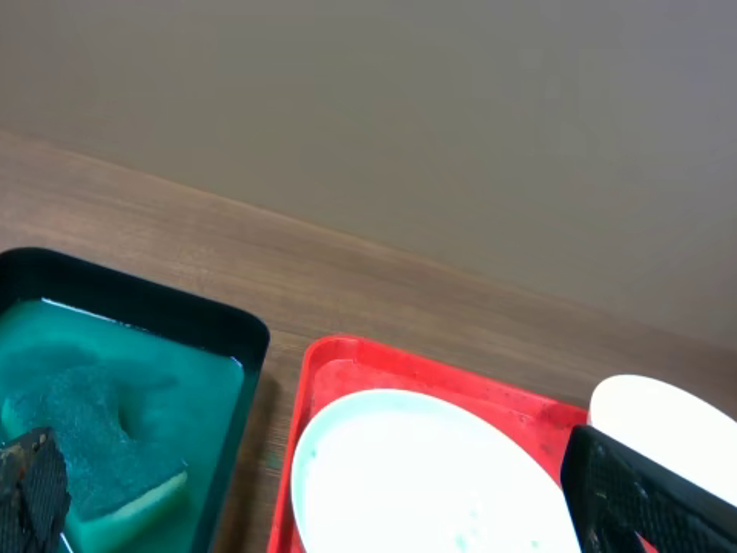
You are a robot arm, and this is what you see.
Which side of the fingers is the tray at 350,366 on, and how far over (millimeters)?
Something like 28 millimeters to the right.
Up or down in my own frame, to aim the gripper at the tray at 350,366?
The gripper should go down.
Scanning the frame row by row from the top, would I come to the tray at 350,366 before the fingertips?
Yes.
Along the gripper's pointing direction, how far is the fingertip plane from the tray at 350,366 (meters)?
The tray at 350,366: 0.259 meters.
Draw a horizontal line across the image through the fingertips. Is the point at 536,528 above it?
No.
